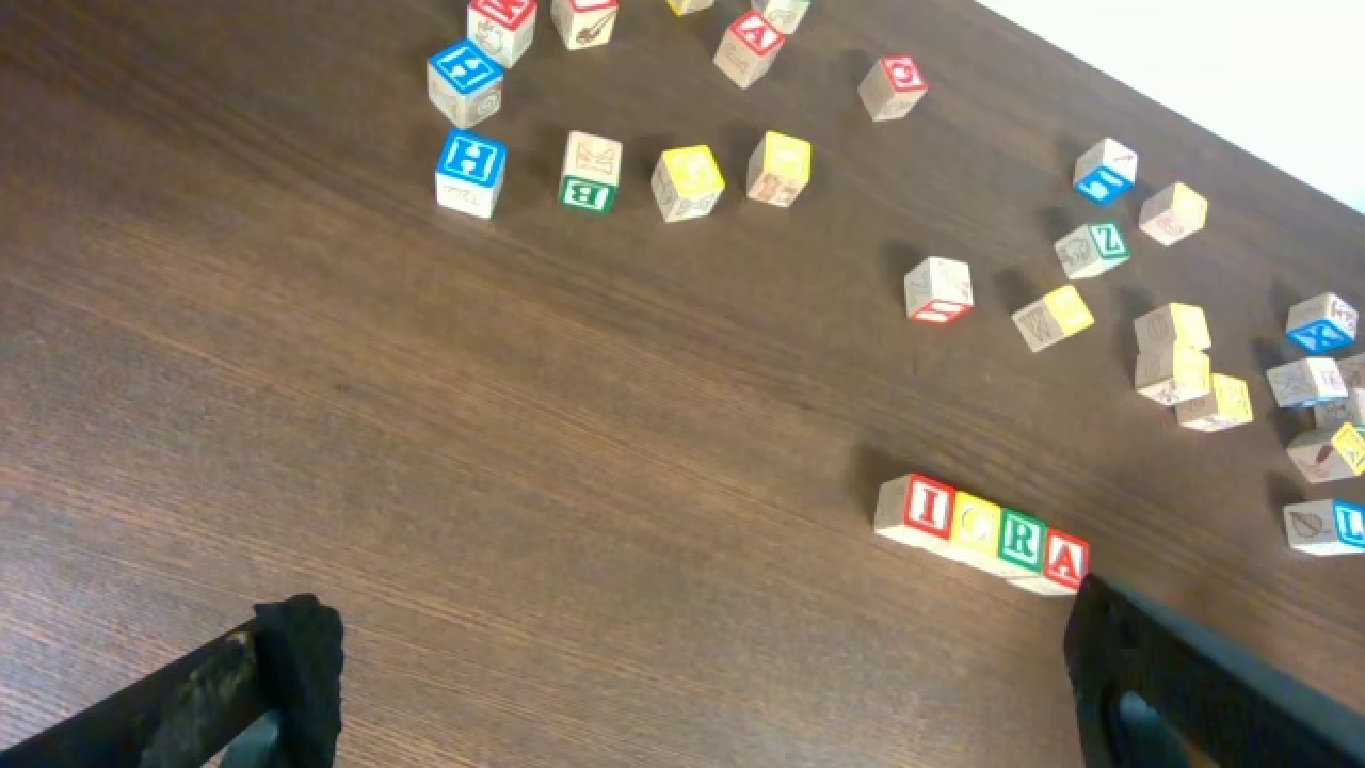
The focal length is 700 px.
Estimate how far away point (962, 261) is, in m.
0.484
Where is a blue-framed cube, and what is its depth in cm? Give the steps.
Position in the image: (472, 167)
Edge pixels: (458, 210), (481, 137)
Size in the image = sqrt((481 - 458)**2 + (210 - 137)**2) = 77 px
Actual size ~ 4.1 cm
Distance from the camera = focal length * actual size / size in the image = 700 * 4.1 / 77 = 37.3 cm
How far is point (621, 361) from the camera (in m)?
0.384
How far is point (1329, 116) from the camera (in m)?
0.583
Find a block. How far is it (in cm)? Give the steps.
Position in the image: (461, 71)
Edge pixels: (439, 109), (489, 59)
Size in the image = sqrt((489 - 439)**2 + (109 - 59)**2) = 71 px
Actual size ~ 4.0 cm
Distance from the camera = focal length * actual size / size in the image = 700 * 4.0 / 71 = 39.4 cm
